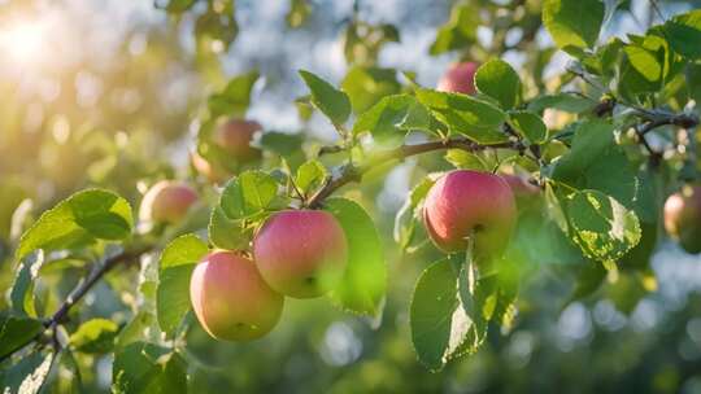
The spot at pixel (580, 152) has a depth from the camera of 74 cm.
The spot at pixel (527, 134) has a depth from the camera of 77 cm.
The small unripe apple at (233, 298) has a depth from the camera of 77 cm.
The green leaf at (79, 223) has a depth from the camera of 85 cm.
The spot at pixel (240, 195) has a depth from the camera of 76 cm.
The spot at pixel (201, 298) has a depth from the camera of 77 cm.
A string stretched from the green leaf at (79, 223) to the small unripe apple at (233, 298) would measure 15 cm.
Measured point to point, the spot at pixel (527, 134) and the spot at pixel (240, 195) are 18 cm apart.
